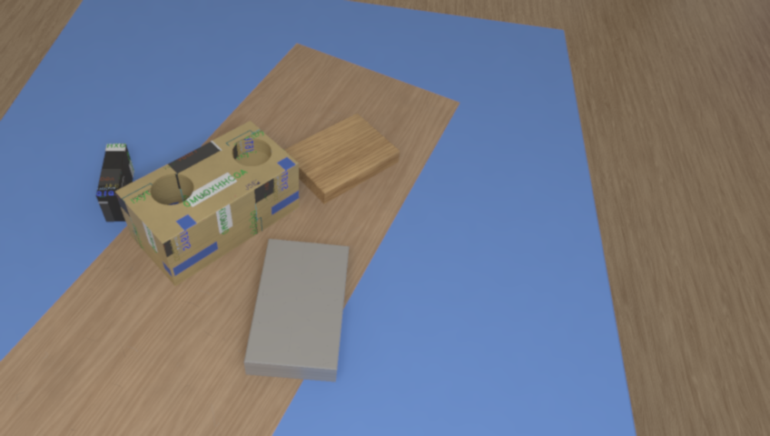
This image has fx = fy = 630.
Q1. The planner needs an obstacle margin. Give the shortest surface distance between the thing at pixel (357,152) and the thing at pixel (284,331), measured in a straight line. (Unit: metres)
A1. 0.06

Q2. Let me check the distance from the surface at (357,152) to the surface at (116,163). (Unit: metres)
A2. 0.21

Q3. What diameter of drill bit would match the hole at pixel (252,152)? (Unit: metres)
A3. 0.03

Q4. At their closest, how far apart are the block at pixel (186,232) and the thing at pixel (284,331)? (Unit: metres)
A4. 0.02

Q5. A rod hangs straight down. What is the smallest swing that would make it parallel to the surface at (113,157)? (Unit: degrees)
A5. 90

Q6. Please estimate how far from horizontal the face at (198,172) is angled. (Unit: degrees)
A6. 0

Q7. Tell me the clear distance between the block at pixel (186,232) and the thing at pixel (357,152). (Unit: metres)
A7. 0.02

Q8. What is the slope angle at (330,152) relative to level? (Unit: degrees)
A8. 0

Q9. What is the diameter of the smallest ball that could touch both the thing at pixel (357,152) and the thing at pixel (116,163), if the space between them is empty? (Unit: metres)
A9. 0.13

